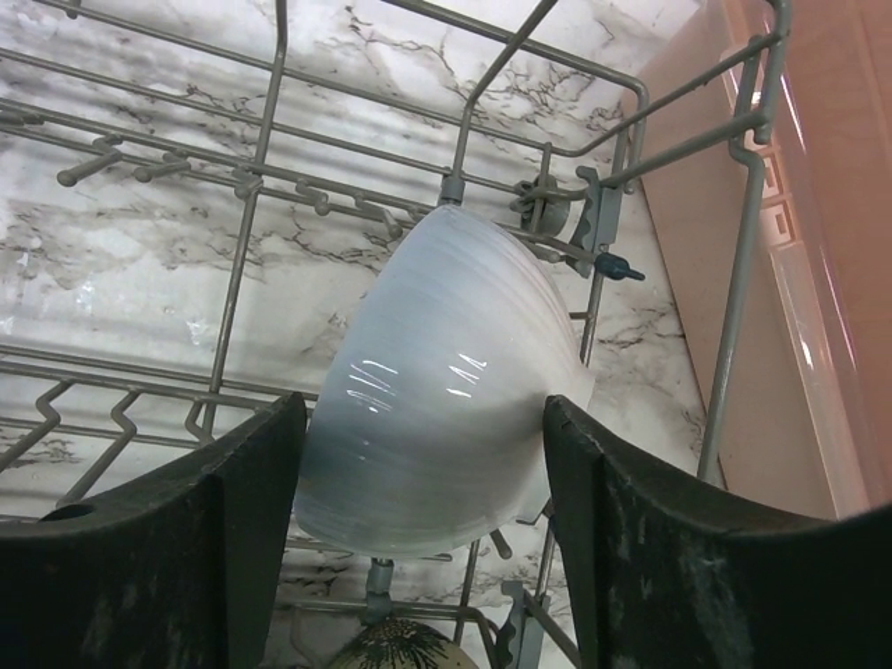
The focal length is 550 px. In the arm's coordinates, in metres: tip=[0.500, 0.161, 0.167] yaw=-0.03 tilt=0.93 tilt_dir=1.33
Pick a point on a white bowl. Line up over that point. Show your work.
White bowl: pixel (423, 449)
Spot straight below the gripper: (428, 410)
Gap right in the image ≈ -0.005 m
Gap up in the image ≈ -0.008 m
Image right, in the arm's axes = (cos(yaw), sin(yaw)) = (cos(-0.03), sin(-0.03)) = (1.000, -0.030)
Image up, in the arm's axes = (-sin(yaw), cos(yaw)) = (0.030, 1.000)
Move = gap right × image right + gap up × image up = -0.005 × (1.000, -0.030) + (-0.008) × (0.030, 1.000) = (-0.005, -0.008) m
New position = tip + move = (0.500, 0.161) + (-0.005, -0.008) = (0.495, 0.153) m
Length of the move = √((-0.005)² + (-0.008)²) = 0.009 m
Already lined up (within 0.02 m)? 0.009 < 0.02, so yes
